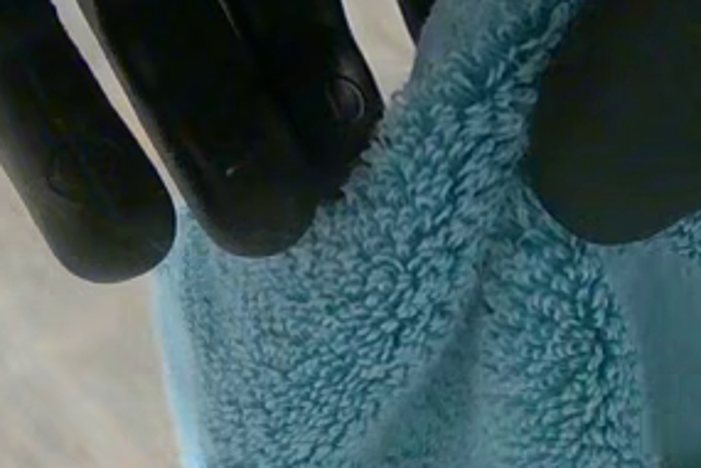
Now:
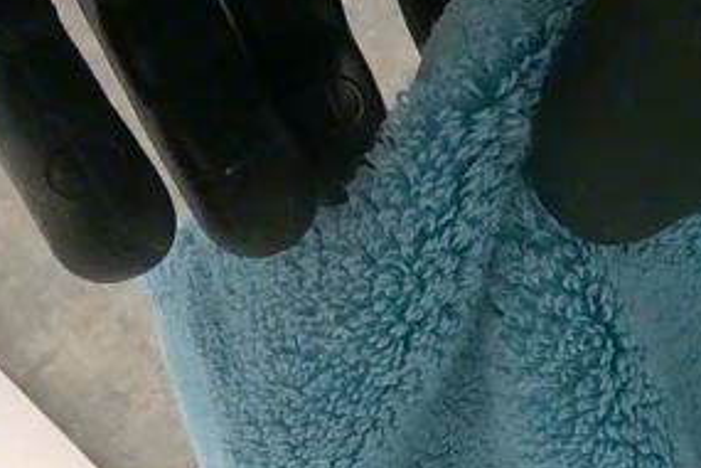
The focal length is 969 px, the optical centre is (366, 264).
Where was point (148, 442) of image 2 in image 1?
out of view
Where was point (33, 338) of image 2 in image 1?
out of view
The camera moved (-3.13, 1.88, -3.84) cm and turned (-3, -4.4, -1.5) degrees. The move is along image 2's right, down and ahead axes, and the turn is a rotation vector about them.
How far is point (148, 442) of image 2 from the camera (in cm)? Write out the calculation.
Match in image 1: out of view, so can't triangulate
Estimated depth ≈ 71.9 cm
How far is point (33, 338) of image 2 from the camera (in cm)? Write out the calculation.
Match in image 1: out of view, so can't triangulate
Estimated depth ≈ 69.5 cm
